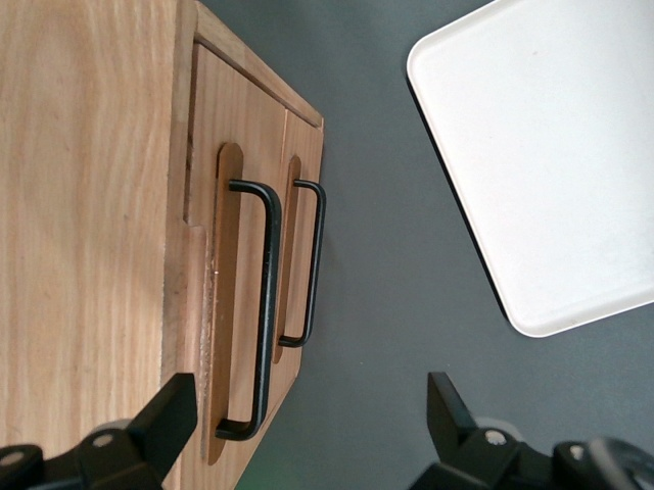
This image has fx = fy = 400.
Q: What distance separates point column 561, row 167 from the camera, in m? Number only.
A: 0.451
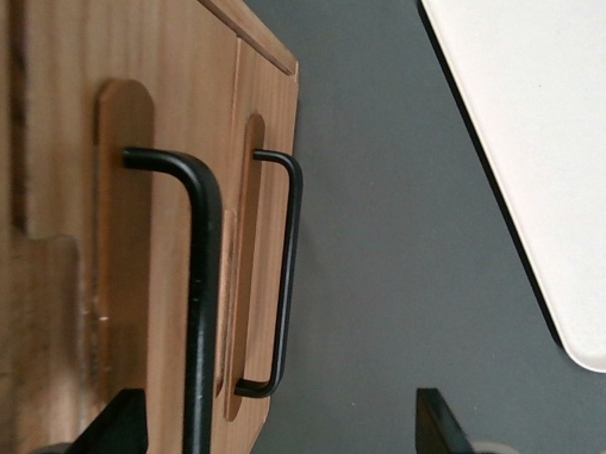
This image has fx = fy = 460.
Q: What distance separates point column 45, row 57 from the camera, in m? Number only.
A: 0.123
